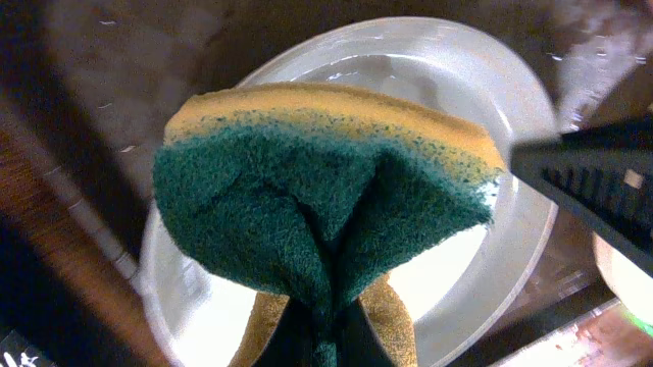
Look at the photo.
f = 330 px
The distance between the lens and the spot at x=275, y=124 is 0.07m.
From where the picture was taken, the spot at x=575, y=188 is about 0.15m away.
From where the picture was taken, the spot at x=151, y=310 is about 0.15m away.
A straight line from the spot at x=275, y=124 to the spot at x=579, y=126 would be 0.20m long.
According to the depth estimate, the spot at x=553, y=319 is 0.26m from the camera.
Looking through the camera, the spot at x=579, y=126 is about 0.19m away.
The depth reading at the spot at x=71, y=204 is 0.13m.
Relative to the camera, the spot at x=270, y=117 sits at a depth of 0.07m.
